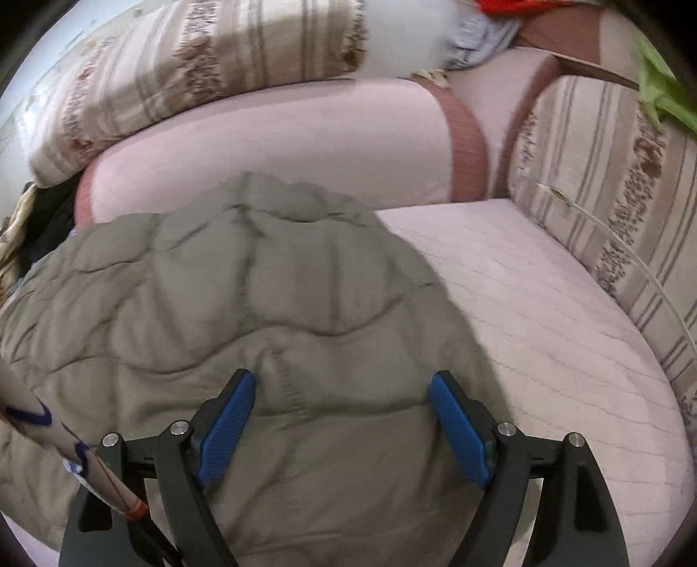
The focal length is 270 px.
Input: Which is nearer in depth, pixel (x=139, y=342) or the bare bed at (x=544, y=327)?
Output: pixel (x=139, y=342)
Input: closer one? the jacket at (x=261, y=284) / pixel (x=265, y=497)
Output: pixel (x=265, y=497)
Input: Would you say pixel (x=167, y=286) lies more than 7 in from where the camera is?
Output: no
Input: So how far away from us is pixel (x=446, y=111) in this picture?
Output: ~14.2 in
Input: What distance is pixel (x=374, y=471) from the camera at?
Output: ~3.4 in
Input: From where this photo was taken, how far away is pixel (x=125, y=195)?
Output: ~11.6 in
